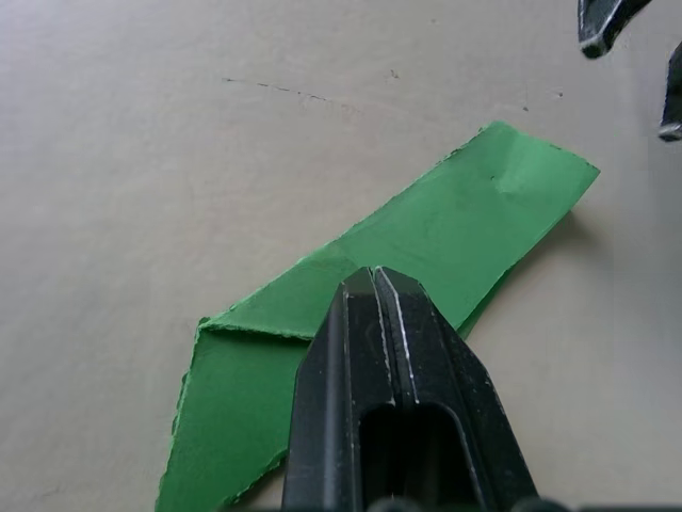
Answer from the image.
I'm trying to tell which is farther from the camera, the point at [343, 158] or the point at [120, 277]. Use a full sentence. Checking the point at [343, 158] against the point at [120, 277], the farther from the camera turns out to be the point at [343, 158].
Estimate depth: the point at [490, 225]. [centimetres] Round it. Use a full sentence. The camera sees the point at [490, 225] at a depth of 12 cm.
What's the z-distance of the point at [285, 54] from the camera? [centimetres] Round it. Use a full sentence. From the viewpoint of this photo, the point at [285, 54] is 15 cm away.
The point at [368, 62] or the point at [585, 462]: which one is nearer the camera? Use a full sentence. The point at [368, 62] and the point at [585, 462] differ in depth, and the closer of them is the point at [585, 462].
What distance is the point at [99, 113] from the camera at? [centimetres] Round it. Use a full sentence. The range from the camera to the point at [99, 113] is 12 cm.
